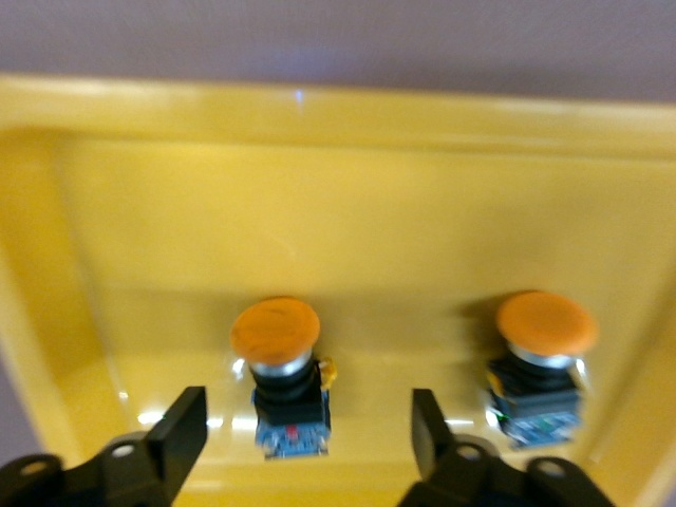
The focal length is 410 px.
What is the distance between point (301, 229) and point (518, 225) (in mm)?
99

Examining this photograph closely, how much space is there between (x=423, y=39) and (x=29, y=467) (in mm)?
179

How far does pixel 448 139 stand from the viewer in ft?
0.50

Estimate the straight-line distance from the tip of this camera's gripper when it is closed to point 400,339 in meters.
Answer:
0.07

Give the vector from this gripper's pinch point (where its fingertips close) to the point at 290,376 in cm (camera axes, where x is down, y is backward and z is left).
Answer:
(-0.6, -1.8, 1.1)

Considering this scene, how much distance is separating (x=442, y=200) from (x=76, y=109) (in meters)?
0.14

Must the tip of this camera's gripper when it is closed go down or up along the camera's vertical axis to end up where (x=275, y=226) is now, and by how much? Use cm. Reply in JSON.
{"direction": "up", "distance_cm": 7.2}

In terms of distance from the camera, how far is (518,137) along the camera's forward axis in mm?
152

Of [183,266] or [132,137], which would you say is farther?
[183,266]

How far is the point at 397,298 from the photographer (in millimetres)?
203

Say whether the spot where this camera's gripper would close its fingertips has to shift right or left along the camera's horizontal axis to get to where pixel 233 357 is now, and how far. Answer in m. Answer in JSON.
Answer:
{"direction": "left", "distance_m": 0.045}

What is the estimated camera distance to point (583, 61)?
0.16 meters

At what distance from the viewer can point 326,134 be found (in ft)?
0.48

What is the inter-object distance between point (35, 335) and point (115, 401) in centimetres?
6.7

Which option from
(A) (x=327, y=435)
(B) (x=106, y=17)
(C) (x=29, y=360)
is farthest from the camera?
(A) (x=327, y=435)

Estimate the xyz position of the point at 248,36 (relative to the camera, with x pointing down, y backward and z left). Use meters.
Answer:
(-0.080, -0.148, 0.034)

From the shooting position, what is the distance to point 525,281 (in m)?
0.20

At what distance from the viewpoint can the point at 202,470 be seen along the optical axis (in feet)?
0.83

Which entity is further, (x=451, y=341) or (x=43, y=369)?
(x=451, y=341)

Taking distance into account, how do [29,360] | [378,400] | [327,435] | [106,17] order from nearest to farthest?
[106,17] < [29,360] < [327,435] < [378,400]

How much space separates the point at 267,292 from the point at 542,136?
135 millimetres

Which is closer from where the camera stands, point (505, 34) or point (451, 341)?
point (505, 34)

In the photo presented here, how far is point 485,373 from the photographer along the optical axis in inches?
9.01

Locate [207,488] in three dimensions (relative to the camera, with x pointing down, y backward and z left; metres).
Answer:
(0.150, -0.260, 0.085)

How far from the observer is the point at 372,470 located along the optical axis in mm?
262

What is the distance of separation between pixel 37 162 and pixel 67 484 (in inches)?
4.52

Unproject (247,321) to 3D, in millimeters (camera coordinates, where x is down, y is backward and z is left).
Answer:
(30, -187, 43)
